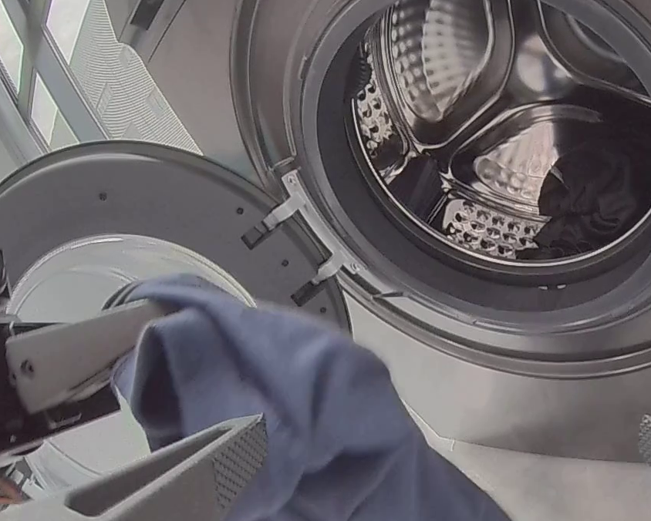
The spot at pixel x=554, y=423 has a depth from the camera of 16.8 in.
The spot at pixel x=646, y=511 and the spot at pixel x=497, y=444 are 9.6 in apart.
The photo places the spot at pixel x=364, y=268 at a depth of 17.0 in.
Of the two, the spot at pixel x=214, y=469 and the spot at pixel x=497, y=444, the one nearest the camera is the spot at pixel x=214, y=469.
